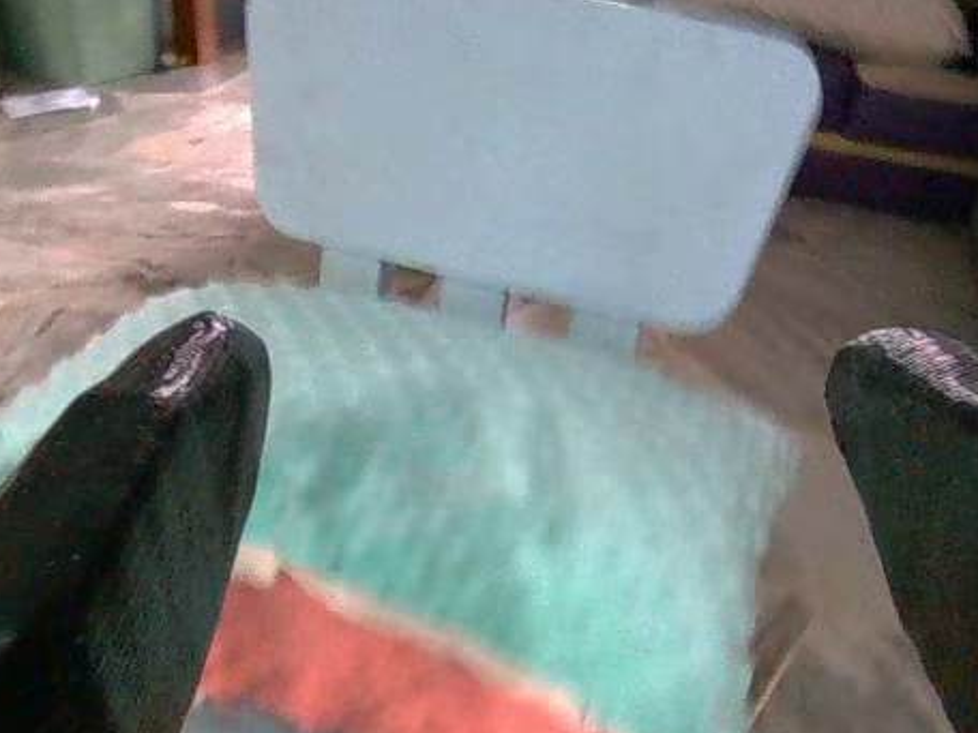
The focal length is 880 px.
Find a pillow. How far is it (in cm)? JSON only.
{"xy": [511, 524], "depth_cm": 40.9}
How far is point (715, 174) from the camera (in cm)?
54.1
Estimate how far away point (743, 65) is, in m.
0.52
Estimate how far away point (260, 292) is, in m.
0.58
